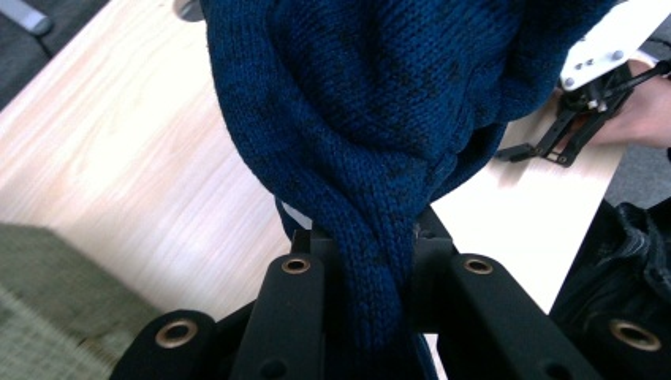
How long would a straight line from the surface at (265, 135) to the surface at (383, 140) be? Approx. 2.9 cm
Looking at this photo, what's the depth of the surface at (383, 140)? Approx. 7.8 cm
Next, the distance between the surface at (206, 227) and the surface at (268, 95). Approx. 29.5 cm
I need to know if the surface at (265, 135) is closer than 6 cm to the camera. Yes or no? No
I want to know how far the surface at (24, 38) is from the surface at (89, 295). Approx. 130.2 cm
How far is the surface at (89, 295) from where the picture was taken? Approx. 27.4 cm
Depth ordering question: the surface at (268, 95) in front of the surface at (206, 227) relative to the camera? Yes or no? Yes
Who's farther from the camera here, the surface at (24, 38) or the surface at (18, 195)? The surface at (24, 38)
